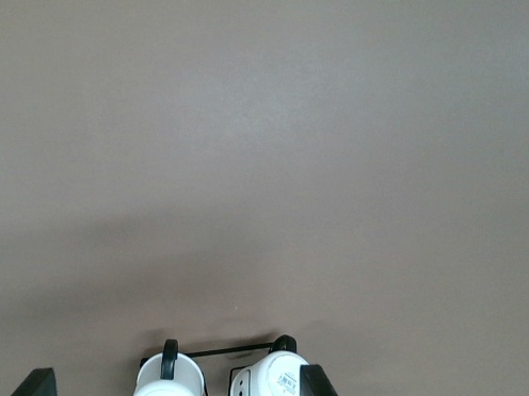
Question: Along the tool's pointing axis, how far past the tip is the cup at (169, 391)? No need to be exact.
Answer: 0.25 meters

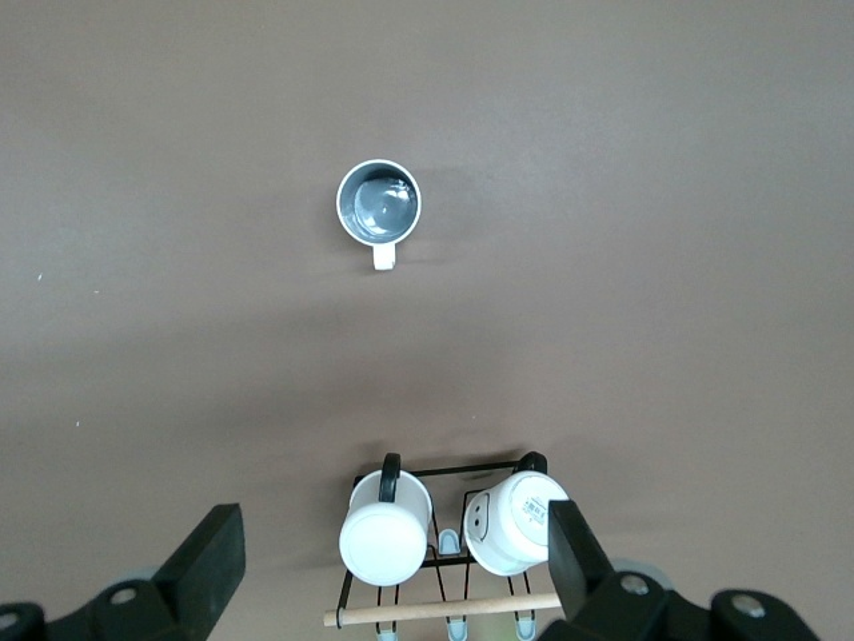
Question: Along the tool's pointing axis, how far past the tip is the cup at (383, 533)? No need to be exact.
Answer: 0.26 meters

